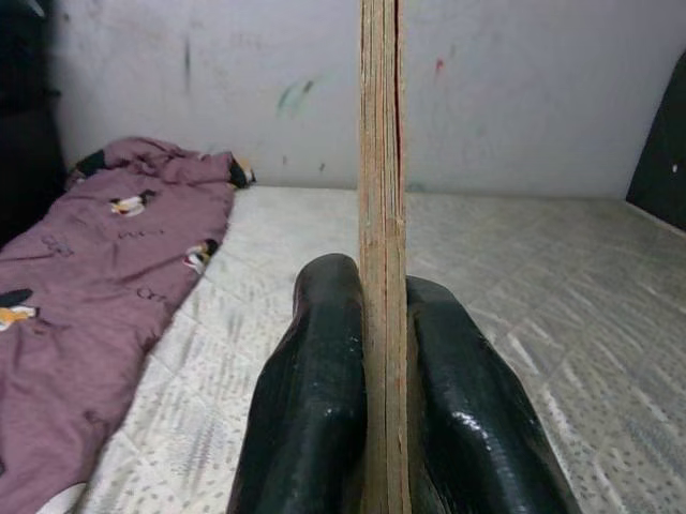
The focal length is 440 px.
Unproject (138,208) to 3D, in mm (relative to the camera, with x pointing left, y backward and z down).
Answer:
(510, -1080, -117)

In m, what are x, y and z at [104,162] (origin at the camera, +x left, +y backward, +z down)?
(0.705, -1.278, -0.273)

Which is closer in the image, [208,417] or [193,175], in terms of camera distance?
[208,417]

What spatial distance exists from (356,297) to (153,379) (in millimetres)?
638

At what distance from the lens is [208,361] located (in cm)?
66.3

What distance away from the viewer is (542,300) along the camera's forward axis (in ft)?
2.892

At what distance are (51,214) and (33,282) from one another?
1.021 ft

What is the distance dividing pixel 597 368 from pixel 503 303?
205 mm

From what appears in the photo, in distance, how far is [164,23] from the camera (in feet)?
4.002

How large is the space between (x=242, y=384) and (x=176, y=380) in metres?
0.096

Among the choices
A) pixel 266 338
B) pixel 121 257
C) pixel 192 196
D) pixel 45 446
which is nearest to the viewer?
pixel 45 446

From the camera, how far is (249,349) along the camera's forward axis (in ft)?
2.272

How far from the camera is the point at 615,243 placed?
117.5 cm

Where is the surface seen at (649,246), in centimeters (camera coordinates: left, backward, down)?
(-81.0, -116.7, -2.3)

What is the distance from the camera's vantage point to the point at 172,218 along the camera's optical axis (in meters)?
1.045

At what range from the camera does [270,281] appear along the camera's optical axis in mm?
884

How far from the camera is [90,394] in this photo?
1.839ft

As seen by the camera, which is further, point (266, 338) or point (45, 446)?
point (266, 338)

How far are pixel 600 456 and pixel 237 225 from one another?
892 mm

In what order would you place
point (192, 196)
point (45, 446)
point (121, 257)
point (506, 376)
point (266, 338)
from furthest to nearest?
point (192, 196), point (121, 257), point (266, 338), point (45, 446), point (506, 376)

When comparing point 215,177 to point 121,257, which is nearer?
point 121,257

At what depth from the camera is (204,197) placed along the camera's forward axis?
3.856ft

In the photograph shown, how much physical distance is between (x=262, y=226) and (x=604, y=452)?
85.1cm
